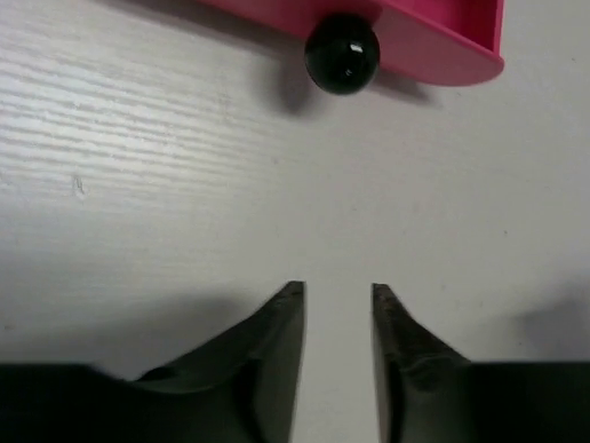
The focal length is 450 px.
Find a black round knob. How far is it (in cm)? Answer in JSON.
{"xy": [342, 48], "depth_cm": 17.1}
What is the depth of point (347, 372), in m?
0.237
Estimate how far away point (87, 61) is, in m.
0.157
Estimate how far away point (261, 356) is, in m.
0.085
